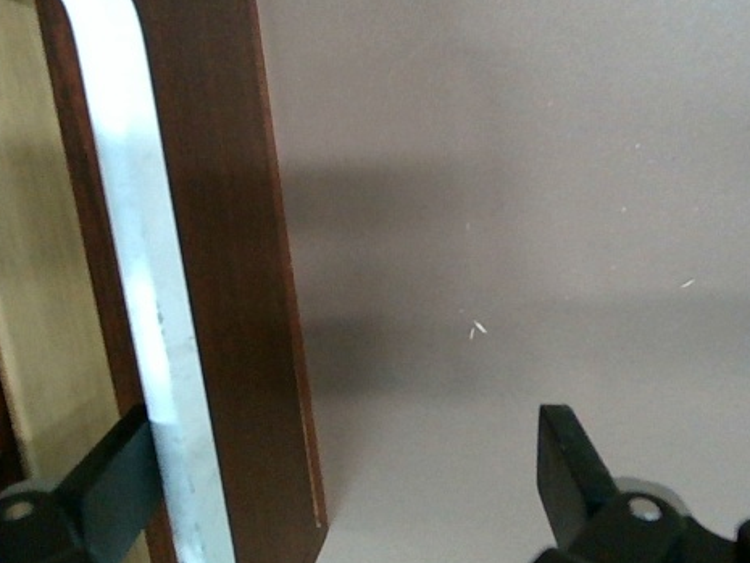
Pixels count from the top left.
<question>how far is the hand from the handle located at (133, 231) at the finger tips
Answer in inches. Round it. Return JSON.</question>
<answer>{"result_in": 3}</answer>
